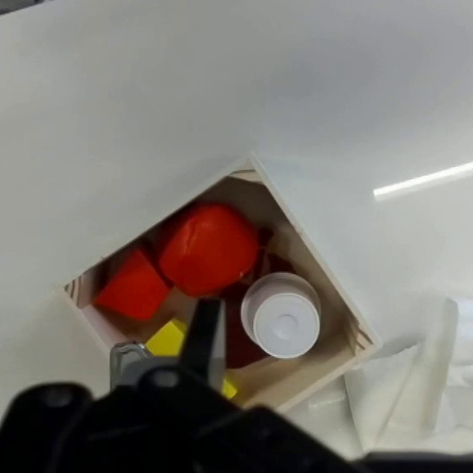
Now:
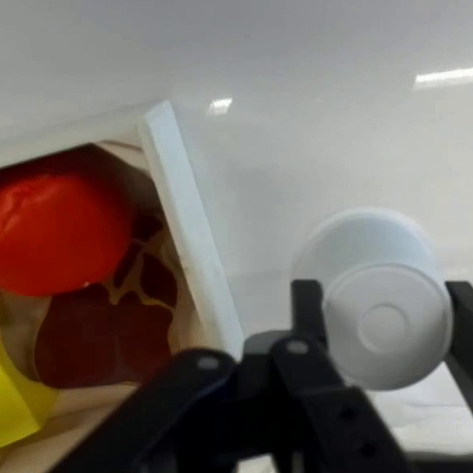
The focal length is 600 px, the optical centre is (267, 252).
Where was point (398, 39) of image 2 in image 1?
[424, 120]
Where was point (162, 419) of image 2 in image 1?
on the gripper
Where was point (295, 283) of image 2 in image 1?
on the gripper
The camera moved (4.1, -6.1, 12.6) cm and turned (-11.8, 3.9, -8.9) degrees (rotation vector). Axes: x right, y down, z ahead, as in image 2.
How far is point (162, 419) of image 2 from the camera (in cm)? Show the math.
In image 1: it moves with the camera, so can't triangulate
Estimated depth ~ 10.2 cm
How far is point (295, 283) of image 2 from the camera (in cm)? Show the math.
In image 1: it moves with the camera, so can't triangulate
Estimated depth ~ 16.3 cm
